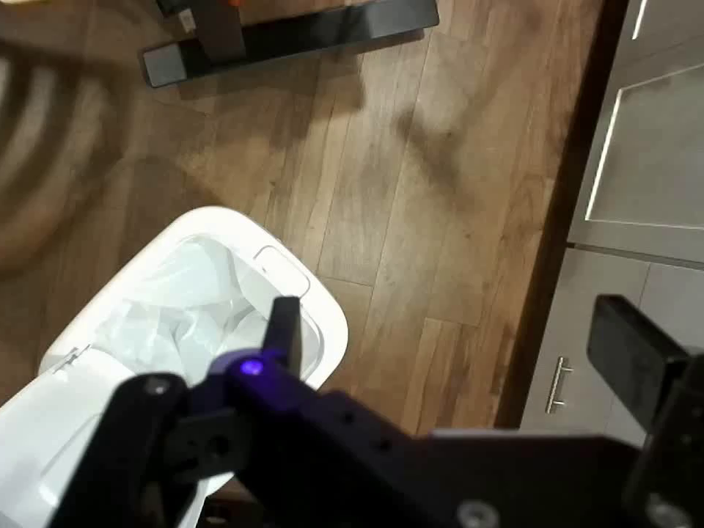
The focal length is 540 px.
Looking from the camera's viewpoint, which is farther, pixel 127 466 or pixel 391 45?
pixel 391 45

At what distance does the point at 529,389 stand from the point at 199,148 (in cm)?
101.1

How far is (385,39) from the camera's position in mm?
1314

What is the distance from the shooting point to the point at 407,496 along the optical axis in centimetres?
7.2

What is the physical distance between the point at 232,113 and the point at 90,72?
325 mm

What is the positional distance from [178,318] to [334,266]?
0.493m

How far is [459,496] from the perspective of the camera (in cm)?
7.2

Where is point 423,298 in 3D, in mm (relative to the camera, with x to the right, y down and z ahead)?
(187, 91, 1411)

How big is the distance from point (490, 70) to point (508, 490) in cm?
142.2

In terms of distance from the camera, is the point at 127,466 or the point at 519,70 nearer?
the point at 127,466

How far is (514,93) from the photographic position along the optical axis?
1379mm

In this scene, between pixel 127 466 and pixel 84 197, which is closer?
pixel 127 466

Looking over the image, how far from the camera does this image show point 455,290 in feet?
4.659

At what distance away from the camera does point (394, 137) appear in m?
1.349

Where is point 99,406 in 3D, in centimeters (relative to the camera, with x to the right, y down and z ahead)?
(-34.7, 19.6, 73.6)

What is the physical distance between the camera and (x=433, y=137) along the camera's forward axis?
136.3 cm

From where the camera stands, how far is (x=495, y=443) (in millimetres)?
95
